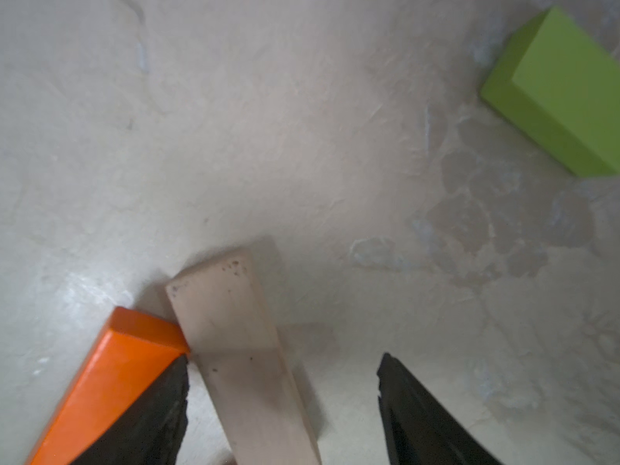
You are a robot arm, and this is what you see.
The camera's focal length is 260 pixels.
forward gap from the fingertips along the tool axis to the short lime green block seen at (558,87) = 4.7 centimeters
hand-cam up/down offset from the gripper's centerline to the orange block seen at (140,342) = 1.5 centimeters up
pre-approach TCP alignment for the short lime green block seen at (558,87) = 10.0 centimeters right, 8.9 centimeters up
fingertip-to-orange block seen at (140,342) lateral offset = 5.1 centimeters left
